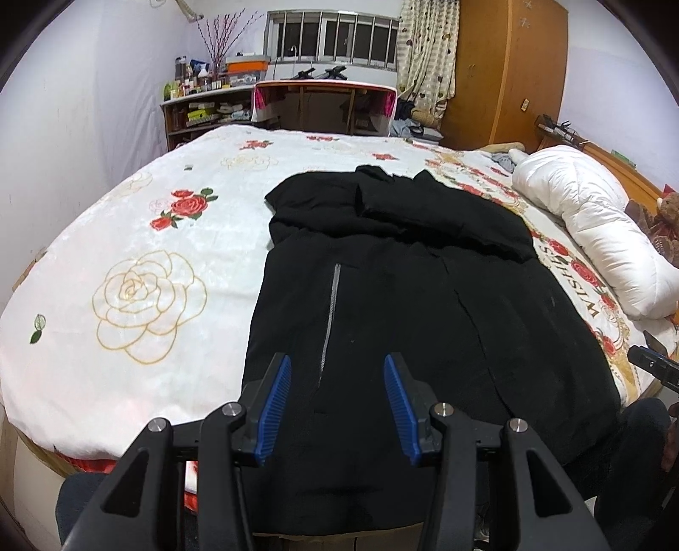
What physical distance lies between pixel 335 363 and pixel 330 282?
95 millimetres

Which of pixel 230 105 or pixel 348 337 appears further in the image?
pixel 230 105

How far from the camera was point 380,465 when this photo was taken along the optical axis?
0.526 feet

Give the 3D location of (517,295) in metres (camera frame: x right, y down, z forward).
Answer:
(0.248, 0.005, 0.295)

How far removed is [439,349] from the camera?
0.740 ft

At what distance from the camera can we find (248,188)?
0.544 metres

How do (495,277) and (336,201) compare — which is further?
(336,201)

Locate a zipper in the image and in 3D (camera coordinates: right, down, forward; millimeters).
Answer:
(331, 314), at (-4, 23, 258)

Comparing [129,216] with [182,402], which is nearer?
[182,402]

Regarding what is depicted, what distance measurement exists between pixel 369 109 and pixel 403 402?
6.251 ft

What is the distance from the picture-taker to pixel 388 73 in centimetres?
147.2

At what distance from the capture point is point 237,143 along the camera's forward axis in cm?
86.8

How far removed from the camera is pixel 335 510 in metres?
0.136

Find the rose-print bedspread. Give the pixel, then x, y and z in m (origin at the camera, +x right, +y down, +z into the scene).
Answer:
(140, 237), at (-0.340, -0.093, 0.357)

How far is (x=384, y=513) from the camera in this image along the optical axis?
0.440 feet

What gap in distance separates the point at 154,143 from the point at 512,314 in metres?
1.980

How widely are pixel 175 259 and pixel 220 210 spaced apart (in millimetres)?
161

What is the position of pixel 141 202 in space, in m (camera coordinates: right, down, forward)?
(-0.417, -0.191, 0.424)

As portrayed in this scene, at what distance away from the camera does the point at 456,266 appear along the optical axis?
12.72 inches
